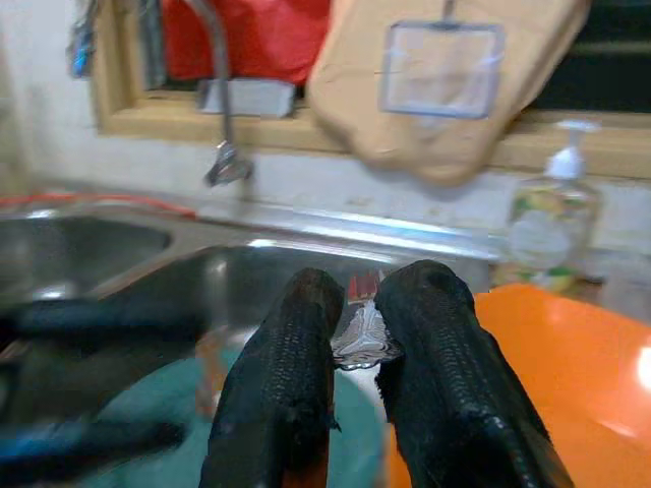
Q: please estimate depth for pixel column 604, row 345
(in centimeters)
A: 26.6 centimeters.
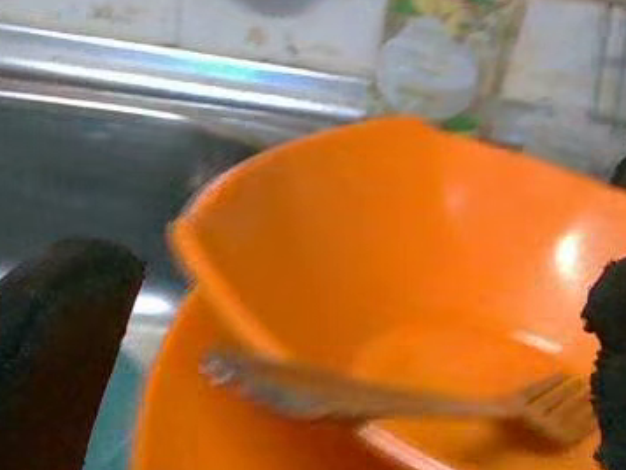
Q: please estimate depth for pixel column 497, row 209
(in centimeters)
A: 27.2 centimeters.
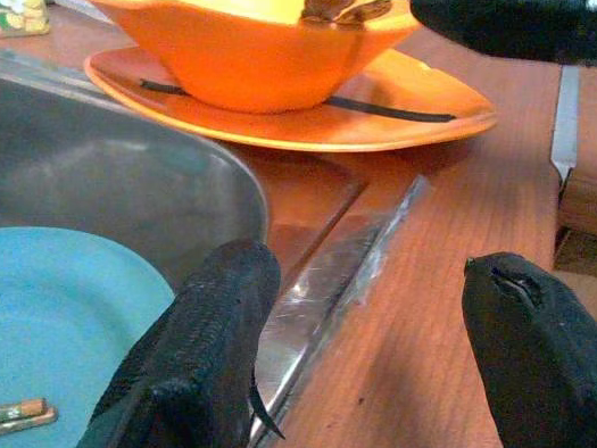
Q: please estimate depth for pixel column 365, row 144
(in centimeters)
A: 20.3 centimeters.
